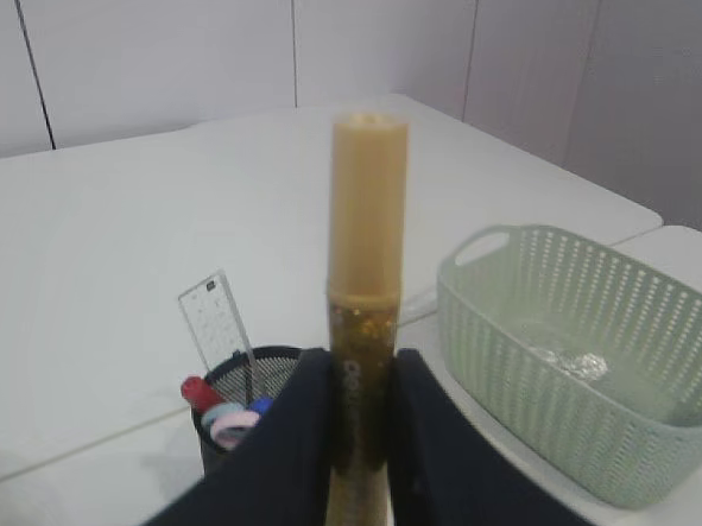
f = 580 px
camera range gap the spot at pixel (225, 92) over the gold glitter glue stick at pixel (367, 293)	34 inches
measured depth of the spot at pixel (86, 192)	29 inches
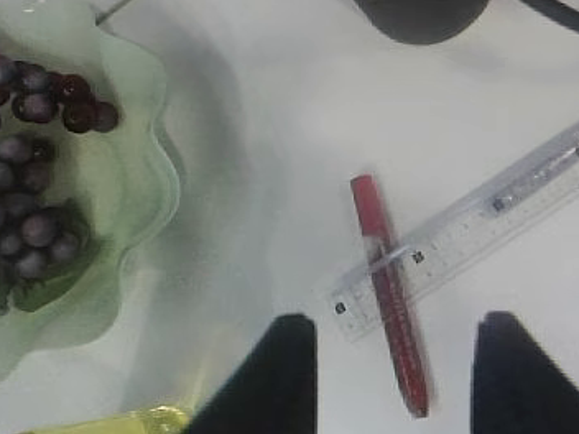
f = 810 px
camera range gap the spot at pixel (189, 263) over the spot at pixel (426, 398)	3 inches
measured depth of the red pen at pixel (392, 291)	17 inches
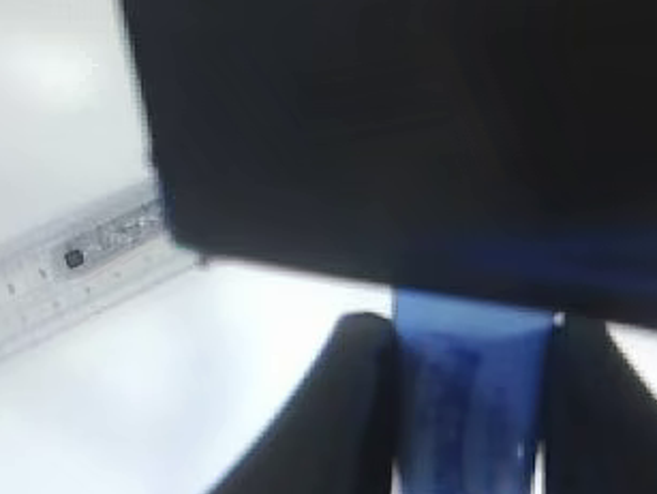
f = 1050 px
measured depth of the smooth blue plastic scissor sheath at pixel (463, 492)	4 inches
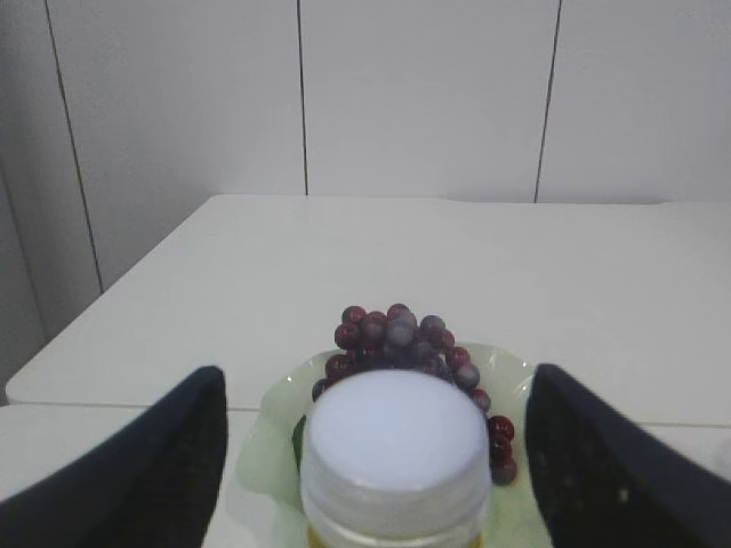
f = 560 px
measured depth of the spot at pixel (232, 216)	35 inches
